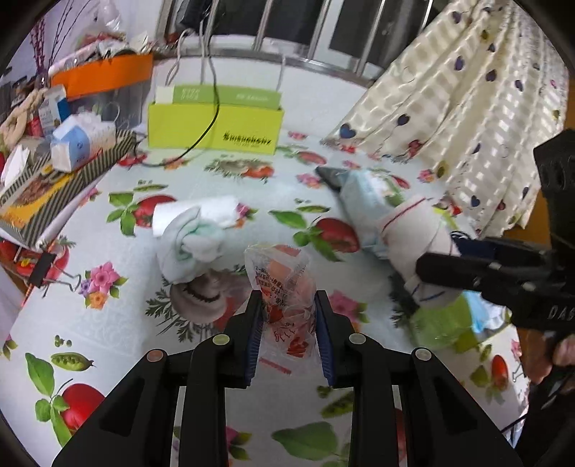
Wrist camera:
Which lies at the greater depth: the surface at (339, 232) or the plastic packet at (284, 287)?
The surface at (339, 232) is deeper.
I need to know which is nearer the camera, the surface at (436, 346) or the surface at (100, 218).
The surface at (436, 346) is closer.
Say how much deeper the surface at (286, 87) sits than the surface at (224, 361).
The surface at (286, 87) sits 16.1 inches further back.
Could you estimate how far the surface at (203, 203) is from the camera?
It's roughly 9.3 inches from the lens.
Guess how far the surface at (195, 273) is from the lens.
I'd say 6.9 inches.
